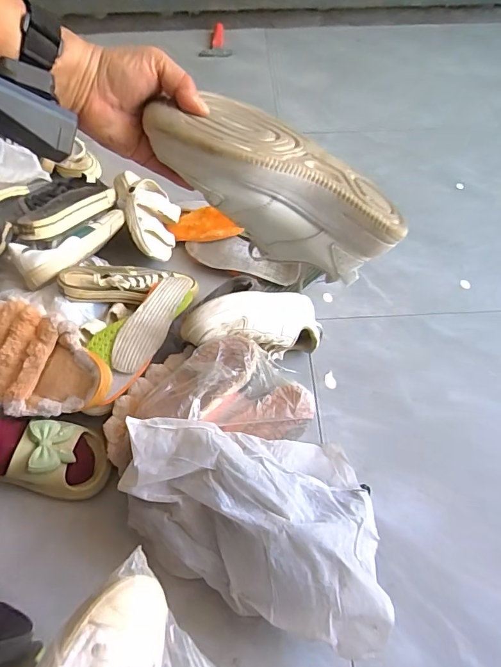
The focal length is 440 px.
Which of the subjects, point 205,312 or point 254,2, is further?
point 254,2

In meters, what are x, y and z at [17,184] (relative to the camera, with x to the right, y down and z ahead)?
(-0.467, -0.300, 0.886)

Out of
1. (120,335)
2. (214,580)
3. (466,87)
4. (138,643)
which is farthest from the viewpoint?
(466,87)

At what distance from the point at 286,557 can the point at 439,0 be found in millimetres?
1584

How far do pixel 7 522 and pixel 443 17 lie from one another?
1.71 m

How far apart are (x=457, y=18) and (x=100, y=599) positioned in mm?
1716

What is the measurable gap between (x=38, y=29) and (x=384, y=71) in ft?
3.84

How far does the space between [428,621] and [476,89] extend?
4.056ft

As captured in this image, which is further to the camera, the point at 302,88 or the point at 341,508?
the point at 302,88

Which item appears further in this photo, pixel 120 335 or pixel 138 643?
pixel 120 335

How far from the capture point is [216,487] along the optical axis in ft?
1.73

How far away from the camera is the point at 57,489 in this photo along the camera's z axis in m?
0.65

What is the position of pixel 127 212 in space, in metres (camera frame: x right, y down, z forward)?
(-0.234, -0.232, 0.844)

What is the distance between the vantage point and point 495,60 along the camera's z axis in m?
1.25

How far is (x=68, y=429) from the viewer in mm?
663

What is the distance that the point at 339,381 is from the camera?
0.76m

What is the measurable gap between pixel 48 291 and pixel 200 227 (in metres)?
0.32

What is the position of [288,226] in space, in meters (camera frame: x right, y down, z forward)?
(0.034, -0.097, 0.400)

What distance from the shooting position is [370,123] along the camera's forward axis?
3.871ft

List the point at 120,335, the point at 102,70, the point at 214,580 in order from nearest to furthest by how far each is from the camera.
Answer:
the point at 102,70 < the point at 214,580 < the point at 120,335

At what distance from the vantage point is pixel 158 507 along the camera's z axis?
553mm

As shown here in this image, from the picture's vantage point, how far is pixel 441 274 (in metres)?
0.87

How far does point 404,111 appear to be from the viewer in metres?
1.14
